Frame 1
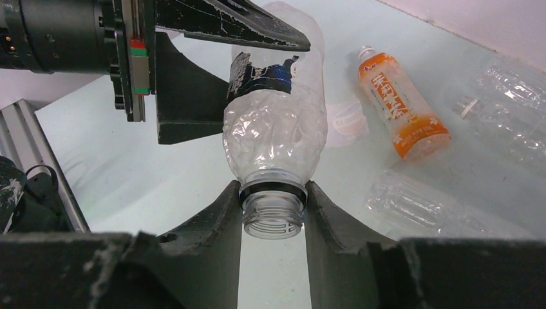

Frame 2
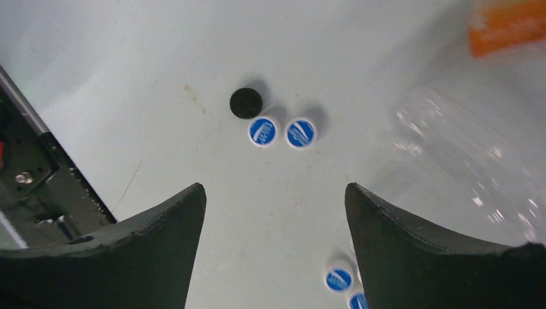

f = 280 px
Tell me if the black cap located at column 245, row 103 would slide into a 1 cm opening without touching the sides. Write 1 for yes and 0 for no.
0
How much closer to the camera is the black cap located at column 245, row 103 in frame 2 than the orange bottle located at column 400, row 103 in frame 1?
11.9 cm
